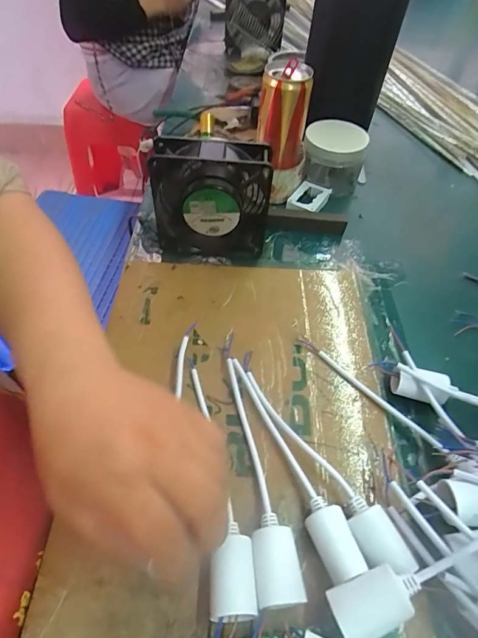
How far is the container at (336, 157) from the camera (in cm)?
52.6
